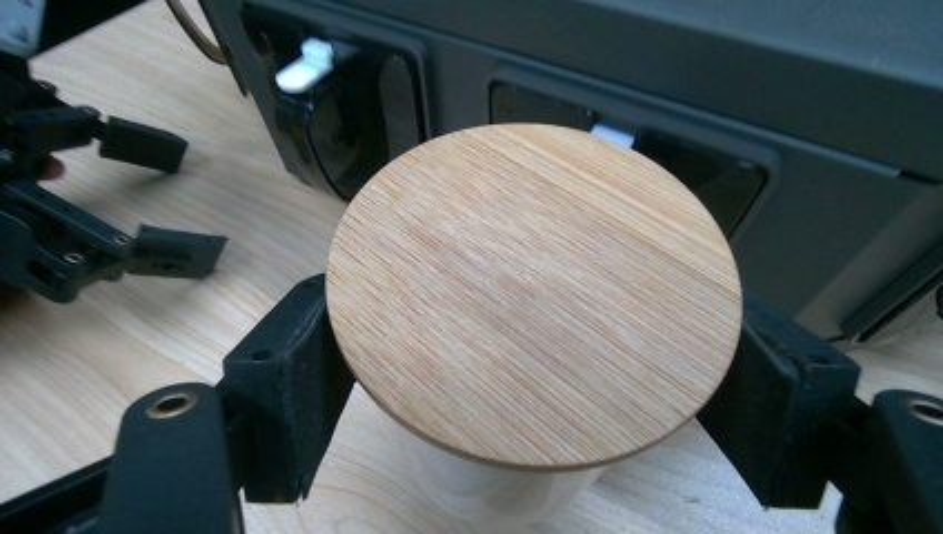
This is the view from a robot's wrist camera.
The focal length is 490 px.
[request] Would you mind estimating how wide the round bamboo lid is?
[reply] 6.3 cm
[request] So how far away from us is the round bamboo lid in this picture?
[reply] 7.5 cm
